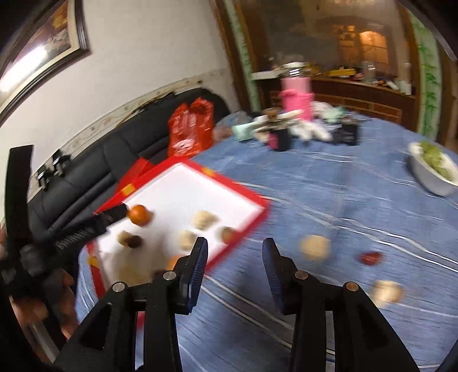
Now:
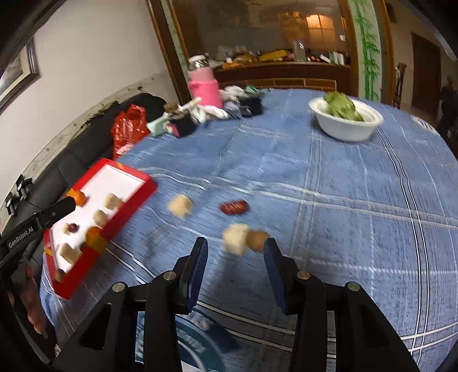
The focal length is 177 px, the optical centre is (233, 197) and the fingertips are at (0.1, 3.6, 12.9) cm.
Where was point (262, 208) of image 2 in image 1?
[392, 261]
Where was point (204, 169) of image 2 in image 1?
[323, 202]
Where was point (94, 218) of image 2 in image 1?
[180, 240]
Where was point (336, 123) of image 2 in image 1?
[432, 176]
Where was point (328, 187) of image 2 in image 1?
[433, 245]
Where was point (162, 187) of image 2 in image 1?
[274, 214]
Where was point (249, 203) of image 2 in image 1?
[384, 255]
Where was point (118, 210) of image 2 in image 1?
[228, 241]
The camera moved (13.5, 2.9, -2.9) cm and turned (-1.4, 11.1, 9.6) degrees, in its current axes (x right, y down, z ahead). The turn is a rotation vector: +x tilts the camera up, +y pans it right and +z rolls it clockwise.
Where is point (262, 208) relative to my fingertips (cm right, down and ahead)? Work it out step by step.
In image 1: (392, 261)
Lens distortion: too large to triangulate
Estimated depth: about 20.2 cm
Right of the camera = (x - centre x) * depth / focal length = (262 - 233) * 20.2 / 177 = 3.3 cm
Down from the camera = (y - centre y) * depth / focal length = (208 - 197) * 20.2 / 177 = 1.3 cm
Offset = (right, down, depth) - fingertips = (3.3, 1.3, 20.2) - (0.1, 3.6, 12.9) = (3.2, -2.3, 7.3) cm
Between the fingers? no
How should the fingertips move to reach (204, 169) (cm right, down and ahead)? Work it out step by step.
In image 1: (323, 202)
Lens distortion: too large to triangulate
Estimated depth: about 27.9 cm
Right of the camera = (x - centre x) * depth / focal length = (204 - 233) * 27.9 / 177 = -4.6 cm
Down from the camera = (y - centre y) * depth / focal length = (169 - 197) * 27.9 / 177 = -4.4 cm
Offset = (right, down, depth) - fingertips = (-4.6, -4.4, 27.9) - (0.1, 3.6, 12.9) = (-4.7, -8.0, 15.0) cm
Between the fingers? no
